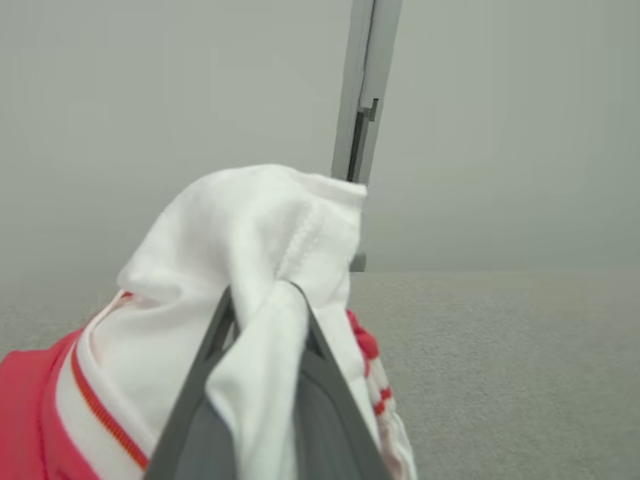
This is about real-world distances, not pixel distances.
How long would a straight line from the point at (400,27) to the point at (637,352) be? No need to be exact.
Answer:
Just about 52 cm.
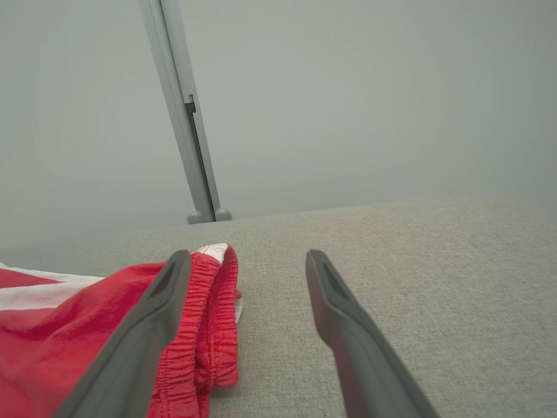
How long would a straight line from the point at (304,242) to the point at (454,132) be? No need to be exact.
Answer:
Just about 52 cm.
